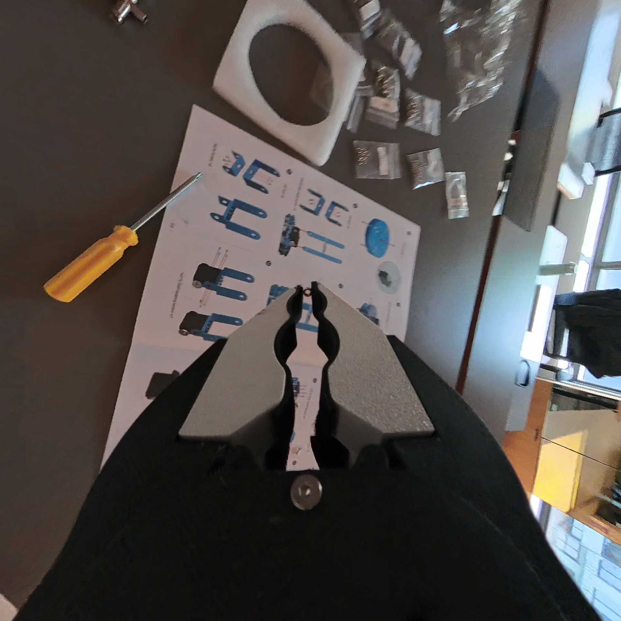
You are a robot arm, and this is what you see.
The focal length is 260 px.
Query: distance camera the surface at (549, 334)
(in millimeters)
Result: 2119
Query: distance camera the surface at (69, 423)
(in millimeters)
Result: 201
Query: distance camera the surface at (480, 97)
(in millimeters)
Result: 373
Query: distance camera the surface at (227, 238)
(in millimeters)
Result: 239
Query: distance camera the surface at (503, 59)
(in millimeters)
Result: 387
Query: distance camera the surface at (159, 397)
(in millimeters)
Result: 74
